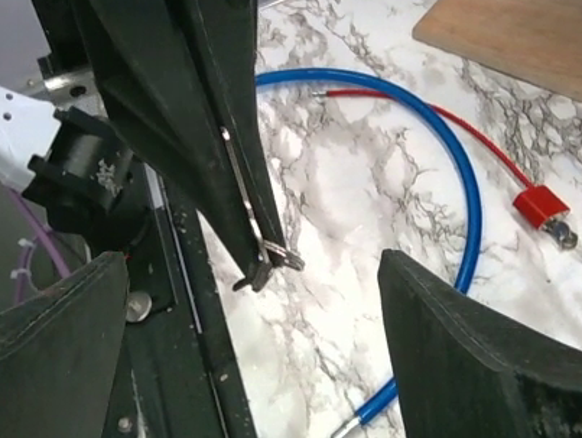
the spot at (84, 71) observed depth (cm): 19.5
which nearer the spot at (25, 268) vs the spot at (117, 370): spot at (117, 370)
straight-line distance the spot at (400, 360) to the spot at (117, 370) (cm): 41.7
the spot at (501, 135) depth value (cm): 53.1
spatial distance the spot at (485, 192) to the spot at (25, 268) (cm): 45.0
nearest pick (the spot at (410, 90), the spot at (400, 360)): spot at (400, 360)
the spot at (485, 192) depth (from camera) (cm): 50.6
